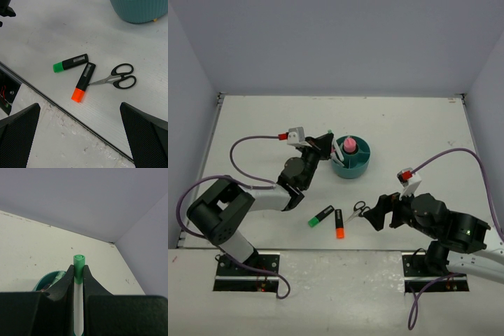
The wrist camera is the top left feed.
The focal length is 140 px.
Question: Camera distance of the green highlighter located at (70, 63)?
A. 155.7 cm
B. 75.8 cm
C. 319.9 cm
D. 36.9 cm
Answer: D

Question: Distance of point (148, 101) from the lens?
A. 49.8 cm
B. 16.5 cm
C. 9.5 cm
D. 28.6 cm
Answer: D

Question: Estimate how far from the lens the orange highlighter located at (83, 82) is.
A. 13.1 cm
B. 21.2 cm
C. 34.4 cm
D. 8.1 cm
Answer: C

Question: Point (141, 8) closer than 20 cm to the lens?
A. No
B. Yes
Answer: A

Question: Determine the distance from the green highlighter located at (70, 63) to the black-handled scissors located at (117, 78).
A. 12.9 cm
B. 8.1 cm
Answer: A

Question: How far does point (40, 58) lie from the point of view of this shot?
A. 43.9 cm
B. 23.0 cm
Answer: A

